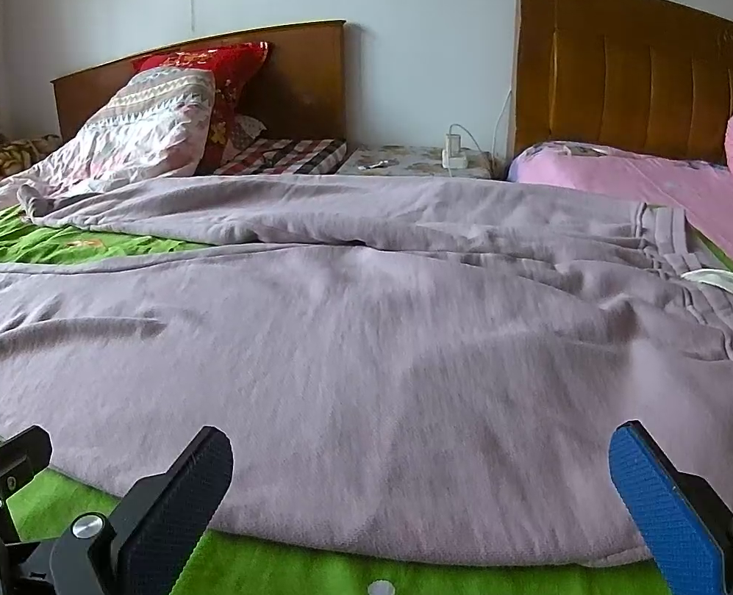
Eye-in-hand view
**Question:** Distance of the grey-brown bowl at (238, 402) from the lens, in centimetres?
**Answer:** grey-brown bowl not found

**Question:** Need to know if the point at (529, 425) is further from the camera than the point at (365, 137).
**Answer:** no

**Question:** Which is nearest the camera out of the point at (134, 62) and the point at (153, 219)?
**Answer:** the point at (153, 219)

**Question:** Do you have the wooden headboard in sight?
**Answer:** yes

